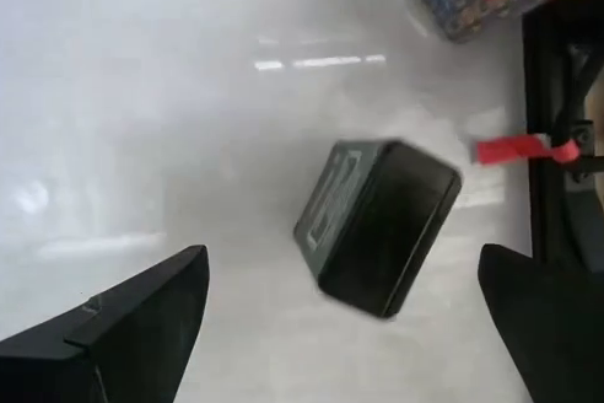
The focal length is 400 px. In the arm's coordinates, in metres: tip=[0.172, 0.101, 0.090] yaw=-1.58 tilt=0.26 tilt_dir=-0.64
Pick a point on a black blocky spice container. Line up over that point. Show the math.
Black blocky spice container: at (378, 225)
Where the gripper would land: (333, 237)
Gap right in the picture ≈ 0.016 m
Gap up in the picture ≈ 0.004 m
Picture right, in the arm's axes = (cos(yaw), sin(yaw)) = (cos(-1.58), sin(-1.58)) = (-0.009, -1.000)
Picture up, in the arm's axes = (-sin(yaw), cos(yaw)) = (1.000, -0.009)
Move = gap right · picture right + gap up · picture up = 0.016 · (-0.009, -1.000) + 0.004 · (1.000, -0.009) = (0.004, -0.016) m
Target = tip + move = (0.172, 0.101) + (0.004, -0.016) = (0.176, 0.085) m
Length of the move = √(0.004² + (-0.016)²) = 0.016 m
Lined up before moving (within 0.02 m)? 0.016 < 0.02, so yes
